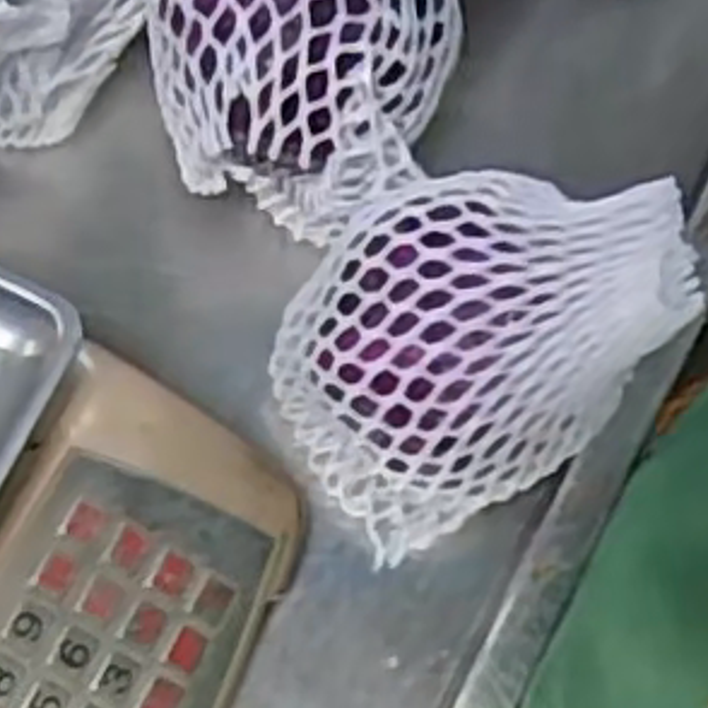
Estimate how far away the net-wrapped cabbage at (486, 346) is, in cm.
50.7
